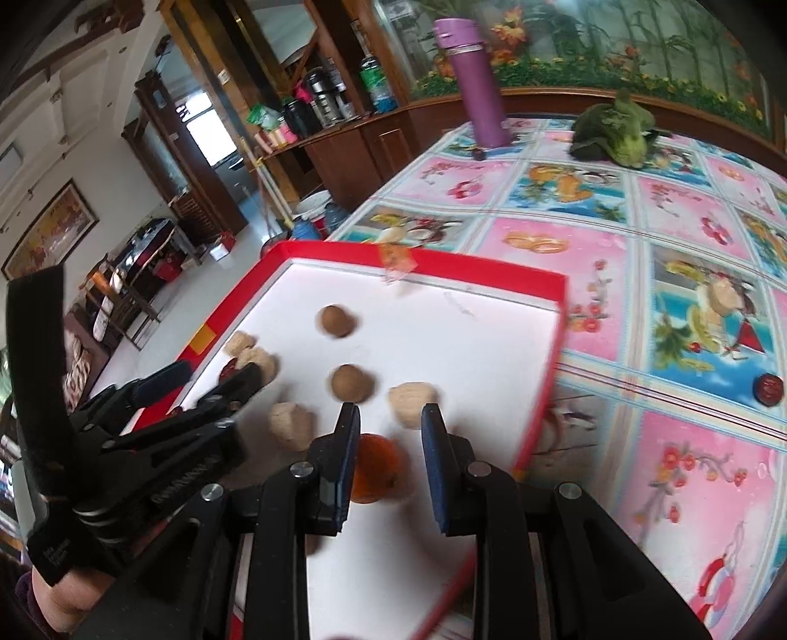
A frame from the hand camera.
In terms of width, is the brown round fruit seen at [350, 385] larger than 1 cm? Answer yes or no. Yes.
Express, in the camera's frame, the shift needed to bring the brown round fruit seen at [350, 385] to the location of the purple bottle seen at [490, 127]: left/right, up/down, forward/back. 17.1 cm to the right; 33.5 cm up; 19.4 cm forward.
